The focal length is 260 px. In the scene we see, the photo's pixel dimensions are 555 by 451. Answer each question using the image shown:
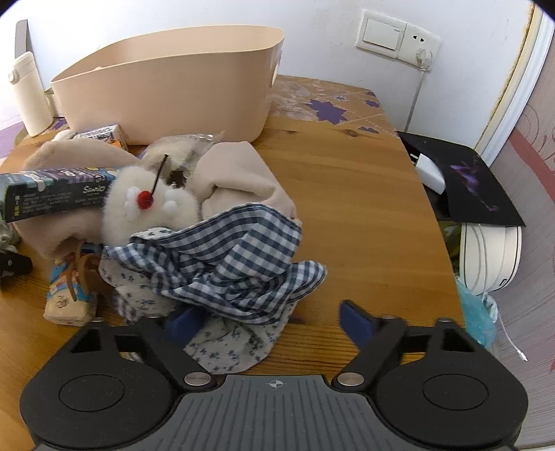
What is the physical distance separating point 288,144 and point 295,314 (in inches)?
7.89

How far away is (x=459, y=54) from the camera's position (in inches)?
13.15

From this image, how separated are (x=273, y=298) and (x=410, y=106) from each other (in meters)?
0.553

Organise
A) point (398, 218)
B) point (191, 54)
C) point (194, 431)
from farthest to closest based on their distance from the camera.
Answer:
point (398, 218), point (191, 54), point (194, 431)

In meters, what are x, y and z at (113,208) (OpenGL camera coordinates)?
(-0.103, 0.020, -0.132)

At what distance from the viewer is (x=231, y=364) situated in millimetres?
143

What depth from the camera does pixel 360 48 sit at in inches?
14.77

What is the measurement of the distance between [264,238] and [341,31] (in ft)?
1.543

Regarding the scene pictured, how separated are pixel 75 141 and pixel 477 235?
1.816ft

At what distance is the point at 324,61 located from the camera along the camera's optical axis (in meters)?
0.408

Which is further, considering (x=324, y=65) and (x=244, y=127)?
(x=324, y=65)

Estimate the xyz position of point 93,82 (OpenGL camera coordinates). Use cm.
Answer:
(-19.0, 16.0, -16.8)

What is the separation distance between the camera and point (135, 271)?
0.406 ft

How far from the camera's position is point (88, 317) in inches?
5.52

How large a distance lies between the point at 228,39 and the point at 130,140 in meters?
0.217

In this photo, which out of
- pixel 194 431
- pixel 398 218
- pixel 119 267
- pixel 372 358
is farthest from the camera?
pixel 398 218

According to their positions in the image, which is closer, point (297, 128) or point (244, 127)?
point (244, 127)

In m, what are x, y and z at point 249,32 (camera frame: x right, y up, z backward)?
(-0.048, 0.310, -0.286)

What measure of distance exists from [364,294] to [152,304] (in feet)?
0.491

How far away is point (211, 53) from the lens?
16.5cm

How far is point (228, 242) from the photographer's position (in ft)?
0.389

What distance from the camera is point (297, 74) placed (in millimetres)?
434
